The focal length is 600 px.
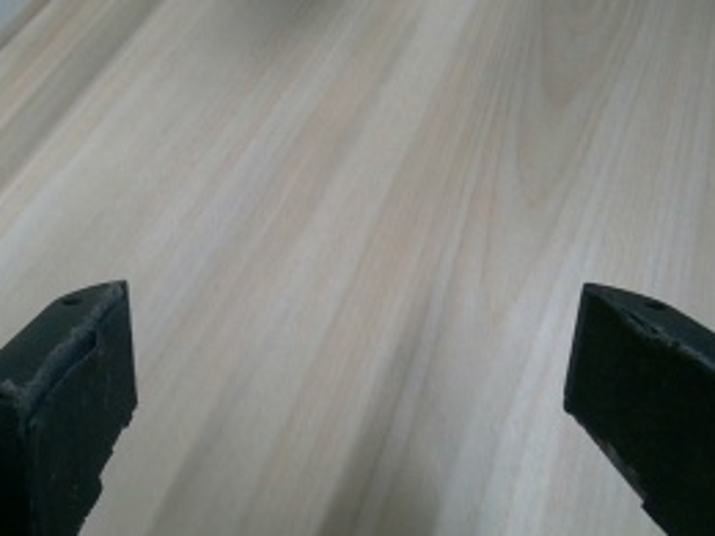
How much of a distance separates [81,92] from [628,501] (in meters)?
0.176

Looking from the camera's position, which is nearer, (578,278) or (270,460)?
(270,460)

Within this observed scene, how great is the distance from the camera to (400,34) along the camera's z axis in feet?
0.660

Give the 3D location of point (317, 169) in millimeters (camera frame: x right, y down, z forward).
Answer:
(-12, -28, 168)

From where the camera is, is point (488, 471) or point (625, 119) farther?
point (625, 119)

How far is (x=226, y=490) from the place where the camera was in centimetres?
12.3

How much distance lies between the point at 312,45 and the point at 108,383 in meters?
0.142

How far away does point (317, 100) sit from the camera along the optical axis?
0.180 metres

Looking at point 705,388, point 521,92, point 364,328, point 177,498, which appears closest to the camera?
point 705,388

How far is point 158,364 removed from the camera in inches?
5.22

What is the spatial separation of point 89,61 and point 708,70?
0.207 meters

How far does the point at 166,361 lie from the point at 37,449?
73mm

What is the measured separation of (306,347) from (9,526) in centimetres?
8.5

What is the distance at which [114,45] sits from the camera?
176 mm

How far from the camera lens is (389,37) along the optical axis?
0.199 metres

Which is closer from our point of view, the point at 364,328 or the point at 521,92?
the point at 364,328

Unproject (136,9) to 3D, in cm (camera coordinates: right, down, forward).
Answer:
(-7.0, -8.2, 18.5)

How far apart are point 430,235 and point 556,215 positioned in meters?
0.039

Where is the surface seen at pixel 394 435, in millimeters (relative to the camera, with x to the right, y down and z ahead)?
(8, 38, 136)

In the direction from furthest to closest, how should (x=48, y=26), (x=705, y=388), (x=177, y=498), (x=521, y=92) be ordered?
(x=521, y=92) → (x=48, y=26) → (x=177, y=498) → (x=705, y=388)

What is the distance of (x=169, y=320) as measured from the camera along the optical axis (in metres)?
0.138

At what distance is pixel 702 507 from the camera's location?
74 millimetres

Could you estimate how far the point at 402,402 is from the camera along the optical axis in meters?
0.140
